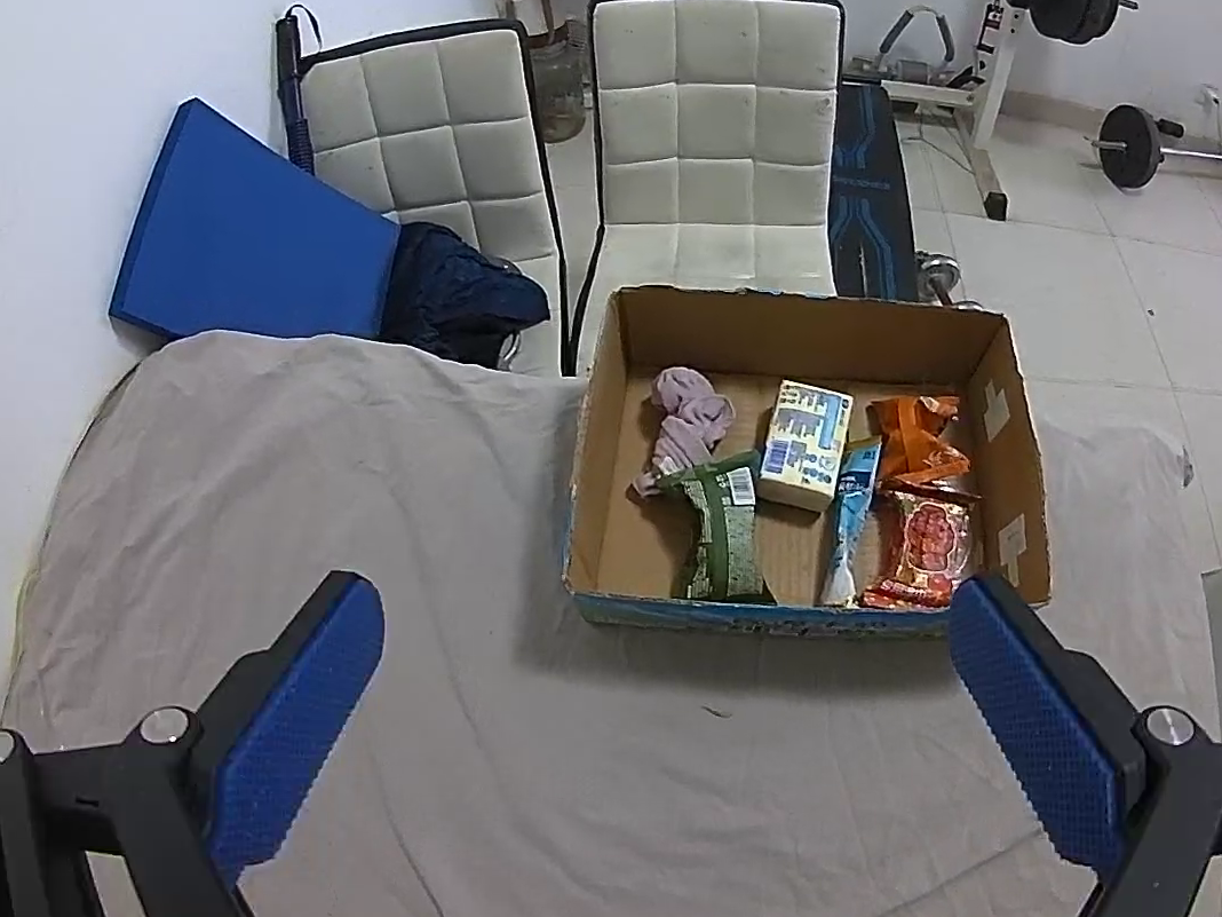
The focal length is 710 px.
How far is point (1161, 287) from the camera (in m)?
1.623
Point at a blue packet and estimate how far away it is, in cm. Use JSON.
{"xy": [849, 534], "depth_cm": 50.8}
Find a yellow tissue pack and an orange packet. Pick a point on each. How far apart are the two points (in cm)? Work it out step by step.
Yellow tissue pack: at (807, 448), depth ≈ 52.9 cm
Orange packet: at (921, 442), depth ≈ 51.9 cm
Gap in the image plane ≈ 9.0 cm
Depth gap = 52.9 − 51.9 = 1.0 cm
Distance = √(gap in the image plane² + depth gap²) = √(9.0² + 1.0²) = 9.1 cm
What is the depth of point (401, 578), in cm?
50.6
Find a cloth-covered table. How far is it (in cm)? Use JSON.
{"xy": [338, 511], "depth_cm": 53.9}
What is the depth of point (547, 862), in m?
0.380
